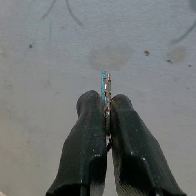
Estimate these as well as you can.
Comparing how far the surface at <64, 89> and the keys @ <105, 87> are from the camera, the farther is the surface at <64, 89>.
Looking at the surface at <12, 93> and the surface at <182, 68>, the one further back is the surface at <12, 93>.
The surface at <103, 137> is at a depth of 6.6 centimetres.
